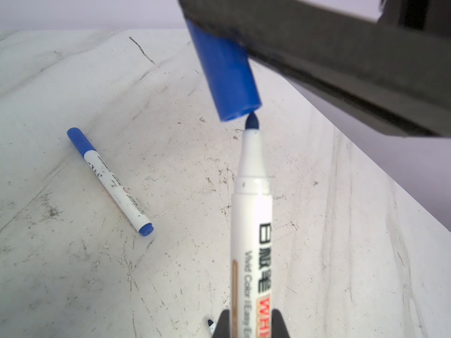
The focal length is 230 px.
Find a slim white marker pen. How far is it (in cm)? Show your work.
Position in the image: (250, 322)
Opposite edges: (230, 256), (270, 256)
Size in the image = 270 - 230 = 40 px
Physical size ≈ 1.1 cm
Distance from the camera = focal length × physical size / size in the image = 230 × 1.1 / 40 = 6.3 cm
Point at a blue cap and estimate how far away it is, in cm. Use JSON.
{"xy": [77, 138], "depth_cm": 23.9}
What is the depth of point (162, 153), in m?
0.28
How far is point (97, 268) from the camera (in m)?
0.20
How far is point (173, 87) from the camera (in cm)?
36.0
